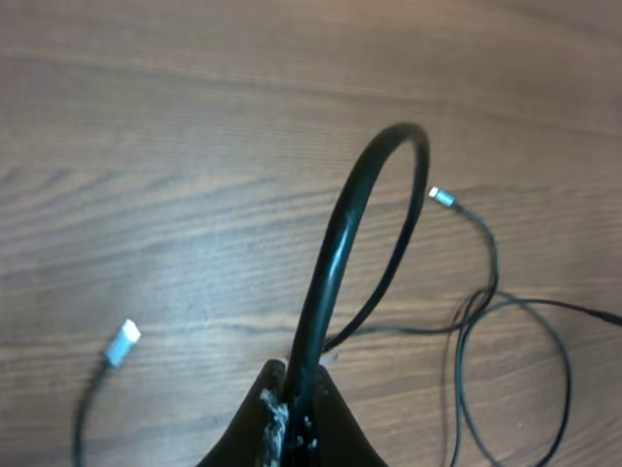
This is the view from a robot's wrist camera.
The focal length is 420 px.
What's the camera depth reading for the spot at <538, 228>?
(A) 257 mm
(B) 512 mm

(B) 512 mm

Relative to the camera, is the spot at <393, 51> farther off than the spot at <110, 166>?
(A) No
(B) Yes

(B) Yes

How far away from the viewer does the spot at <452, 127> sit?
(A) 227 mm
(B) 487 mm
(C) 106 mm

(B) 487 mm

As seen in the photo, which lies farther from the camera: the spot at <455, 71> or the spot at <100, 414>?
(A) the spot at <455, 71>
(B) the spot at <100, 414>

(A) the spot at <455, 71>

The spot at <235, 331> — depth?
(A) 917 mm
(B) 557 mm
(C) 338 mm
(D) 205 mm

(C) 338 mm

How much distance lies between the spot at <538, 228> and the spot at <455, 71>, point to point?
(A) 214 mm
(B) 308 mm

(A) 214 mm

